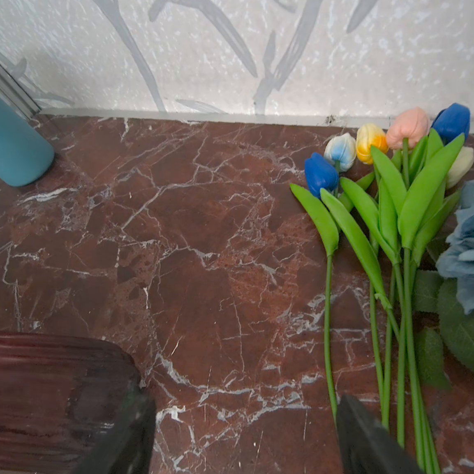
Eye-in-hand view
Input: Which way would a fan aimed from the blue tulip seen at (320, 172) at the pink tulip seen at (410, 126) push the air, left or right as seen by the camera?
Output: Right.
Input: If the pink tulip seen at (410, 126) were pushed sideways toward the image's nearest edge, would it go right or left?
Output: Right.
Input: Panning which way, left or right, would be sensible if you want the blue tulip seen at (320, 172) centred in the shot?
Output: Right.
